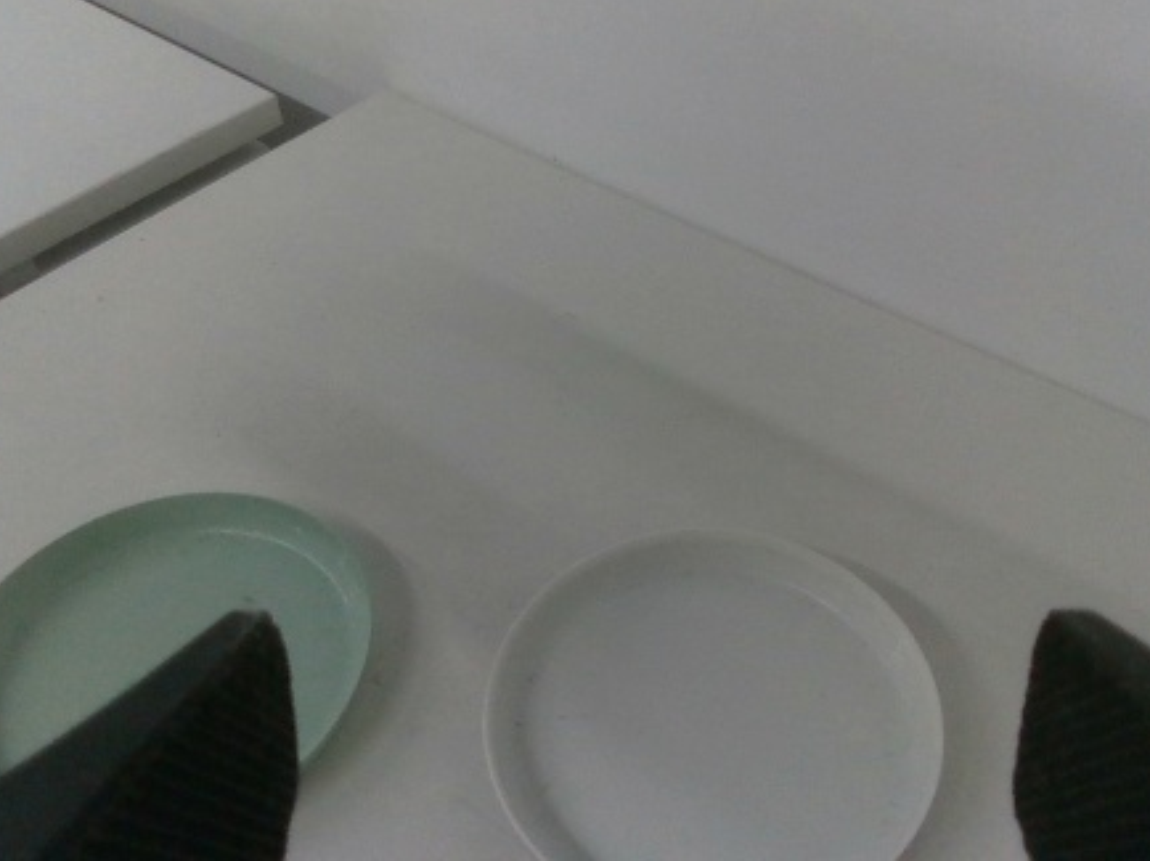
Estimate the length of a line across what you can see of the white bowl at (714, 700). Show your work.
Real size: about 19.2 cm
Opposite edges: (488, 696), (939, 696)
Size in pixels = 939 - 488 = 451 px
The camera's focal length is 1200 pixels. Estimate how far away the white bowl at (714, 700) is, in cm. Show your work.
Distance = focal length * real size / size in pixels = 1200 * 19.2 / 451 = 51.1 cm
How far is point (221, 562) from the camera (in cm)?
58.8
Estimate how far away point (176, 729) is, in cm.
9.1
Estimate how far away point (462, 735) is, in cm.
51.9
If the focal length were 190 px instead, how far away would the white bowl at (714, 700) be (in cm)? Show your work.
Distance = focal length * real size / size in pixels = 190 * 19.2 / 451 = 8.1 cm
